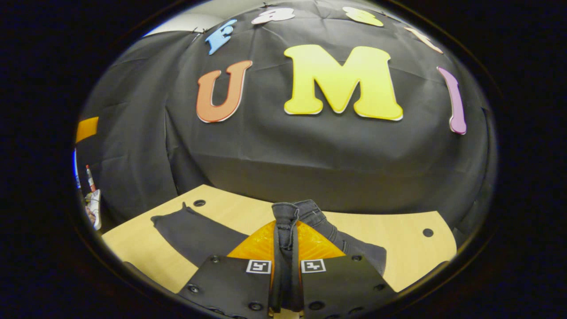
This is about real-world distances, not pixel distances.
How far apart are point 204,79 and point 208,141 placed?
1.366ft

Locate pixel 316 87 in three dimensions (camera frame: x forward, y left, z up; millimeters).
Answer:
(405, -105, 284)

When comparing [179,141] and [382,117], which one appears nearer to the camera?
[382,117]

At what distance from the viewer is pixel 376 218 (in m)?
0.415

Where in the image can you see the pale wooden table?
[399,247]

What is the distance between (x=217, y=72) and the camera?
1.748 feet

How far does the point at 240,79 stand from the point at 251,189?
0.544m

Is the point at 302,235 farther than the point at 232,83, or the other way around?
the point at 232,83

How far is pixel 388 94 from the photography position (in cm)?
32.4

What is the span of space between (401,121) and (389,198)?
1.037ft

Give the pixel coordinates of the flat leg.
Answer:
[195, 232]

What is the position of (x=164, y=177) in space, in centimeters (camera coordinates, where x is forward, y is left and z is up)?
(66.5, 76.3, -10.2)

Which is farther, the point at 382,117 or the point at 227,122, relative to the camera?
the point at 227,122

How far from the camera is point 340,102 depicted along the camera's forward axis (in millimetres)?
389

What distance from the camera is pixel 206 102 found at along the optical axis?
0.580 metres

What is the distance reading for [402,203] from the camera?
0.397 m

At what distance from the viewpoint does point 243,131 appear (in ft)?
1.697

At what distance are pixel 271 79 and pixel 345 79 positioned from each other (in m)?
0.271

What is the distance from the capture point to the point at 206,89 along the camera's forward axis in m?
0.570
